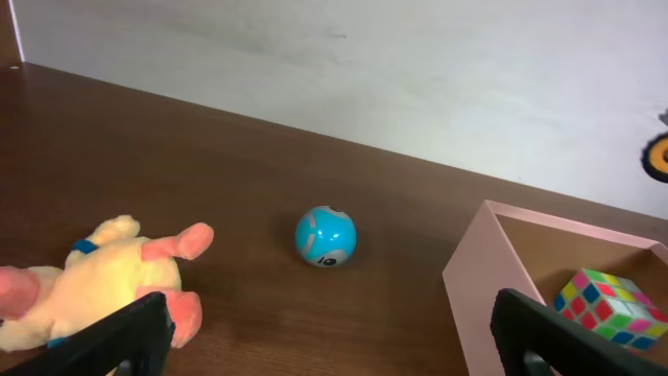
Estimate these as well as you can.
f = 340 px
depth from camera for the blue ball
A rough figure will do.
310 mm.
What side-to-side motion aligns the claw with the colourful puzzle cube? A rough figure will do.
About 247 mm right, I think.
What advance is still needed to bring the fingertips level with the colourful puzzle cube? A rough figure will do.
163 mm in the pointing direction.
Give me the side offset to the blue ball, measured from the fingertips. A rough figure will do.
Roughly 8 mm left for the blue ball.
